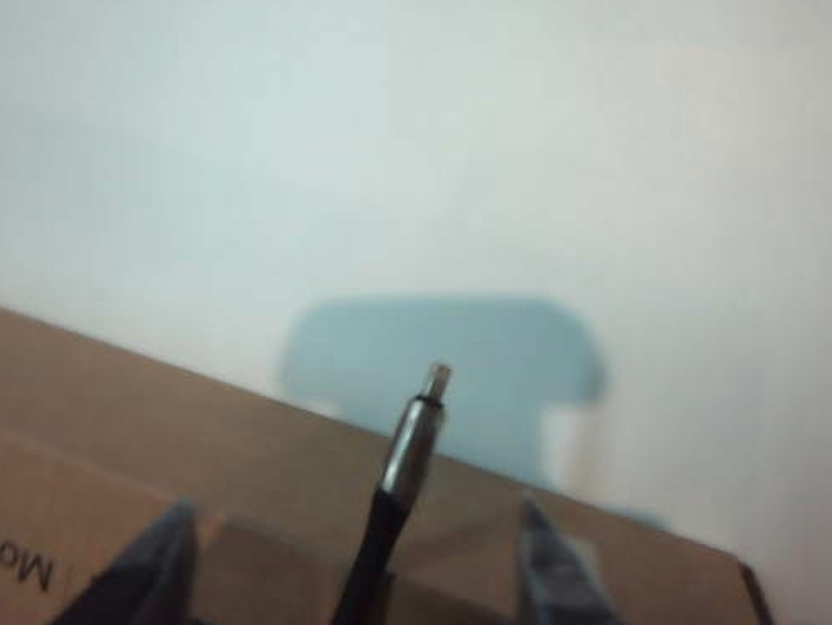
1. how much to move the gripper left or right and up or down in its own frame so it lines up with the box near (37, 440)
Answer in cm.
7.3 cm to the left / 3.8 cm down
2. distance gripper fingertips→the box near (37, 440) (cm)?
9.7 cm
